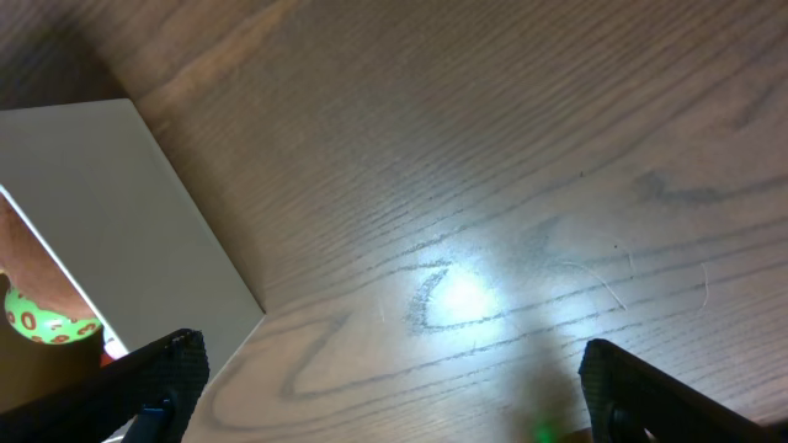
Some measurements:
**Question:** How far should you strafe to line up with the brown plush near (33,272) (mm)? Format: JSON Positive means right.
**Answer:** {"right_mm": -199}

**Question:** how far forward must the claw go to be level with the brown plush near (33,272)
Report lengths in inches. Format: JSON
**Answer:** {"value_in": 4.5}

